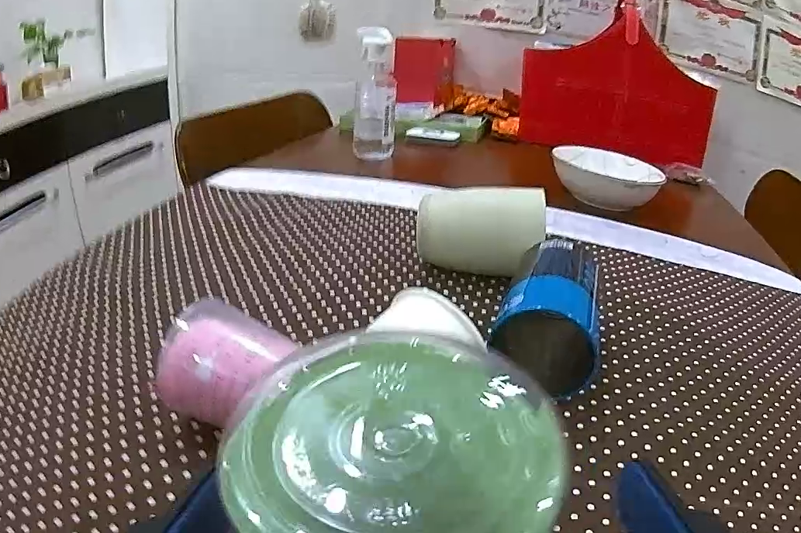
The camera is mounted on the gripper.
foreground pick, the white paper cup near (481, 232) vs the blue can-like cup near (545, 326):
the blue can-like cup
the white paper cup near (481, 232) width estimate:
7.2 cm
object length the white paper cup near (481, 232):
10.5 cm
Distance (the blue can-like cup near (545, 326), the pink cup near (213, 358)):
18.0 cm
